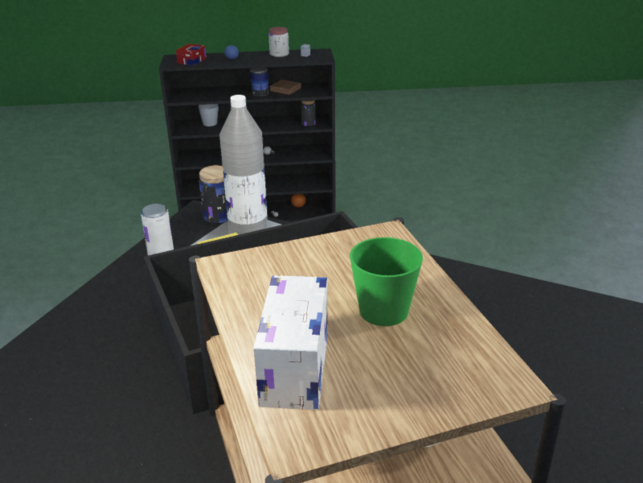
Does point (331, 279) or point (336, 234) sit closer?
point (331, 279)

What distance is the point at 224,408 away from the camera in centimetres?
110.2

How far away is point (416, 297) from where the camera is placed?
87.8 centimetres

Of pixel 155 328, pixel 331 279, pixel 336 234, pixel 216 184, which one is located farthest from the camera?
pixel 216 184

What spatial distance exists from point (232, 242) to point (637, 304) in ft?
2.552

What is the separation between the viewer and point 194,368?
1.067m

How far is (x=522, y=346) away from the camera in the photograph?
1.238 metres

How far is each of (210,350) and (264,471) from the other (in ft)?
0.769

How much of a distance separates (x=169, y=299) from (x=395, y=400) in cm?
71.5

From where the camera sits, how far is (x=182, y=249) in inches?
51.24

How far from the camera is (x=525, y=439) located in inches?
41.67

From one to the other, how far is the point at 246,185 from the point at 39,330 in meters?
0.494

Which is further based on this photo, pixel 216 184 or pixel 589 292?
pixel 216 184

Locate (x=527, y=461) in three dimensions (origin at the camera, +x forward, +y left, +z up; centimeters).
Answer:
(102.2, -29.9, -31.9)

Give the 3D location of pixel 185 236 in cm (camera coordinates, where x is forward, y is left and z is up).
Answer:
(157.2, 30.4, 1.2)

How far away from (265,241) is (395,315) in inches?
23.00

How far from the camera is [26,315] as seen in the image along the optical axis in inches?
107.85

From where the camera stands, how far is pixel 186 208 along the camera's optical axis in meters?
1.683

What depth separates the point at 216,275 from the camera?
92.5cm

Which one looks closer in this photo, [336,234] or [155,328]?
[336,234]

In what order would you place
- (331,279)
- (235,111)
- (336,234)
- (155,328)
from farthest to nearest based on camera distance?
(235,111) → (155,328) → (336,234) → (331,279)

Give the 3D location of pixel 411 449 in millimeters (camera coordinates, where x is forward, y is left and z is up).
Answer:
(687, -88, -203)

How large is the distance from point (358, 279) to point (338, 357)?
9.0 cm
